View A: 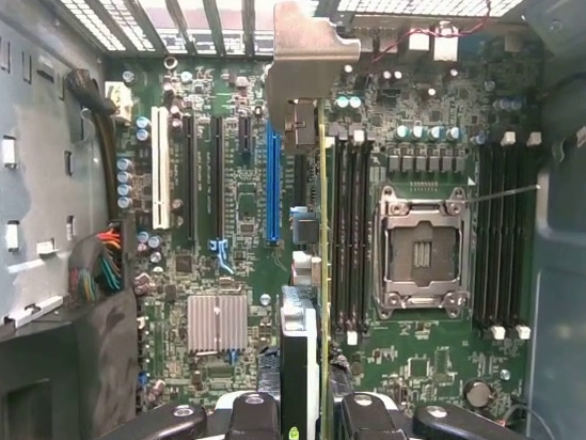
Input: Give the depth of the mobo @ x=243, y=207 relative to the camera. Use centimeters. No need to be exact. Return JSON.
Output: {"estimate_cm": 32}
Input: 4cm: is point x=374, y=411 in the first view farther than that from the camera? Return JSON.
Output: {"estimate": true}
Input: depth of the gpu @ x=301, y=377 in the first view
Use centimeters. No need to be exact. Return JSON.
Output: {"estimate_cm": 12}
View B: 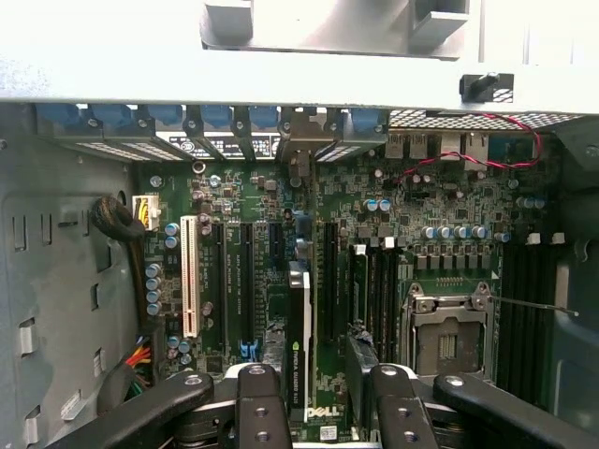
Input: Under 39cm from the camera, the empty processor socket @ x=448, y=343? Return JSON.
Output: {"estimate": true}
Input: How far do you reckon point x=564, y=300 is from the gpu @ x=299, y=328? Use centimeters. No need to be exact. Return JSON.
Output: {"estimate_cm": 23}
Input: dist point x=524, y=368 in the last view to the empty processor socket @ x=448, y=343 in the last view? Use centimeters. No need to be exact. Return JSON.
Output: {"estimate_cm": 7}
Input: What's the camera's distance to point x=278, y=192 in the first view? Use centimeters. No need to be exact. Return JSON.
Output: {"estimate_cm": 31}
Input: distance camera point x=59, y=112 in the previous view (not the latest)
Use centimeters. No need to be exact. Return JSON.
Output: {"estimate_cm": 24}
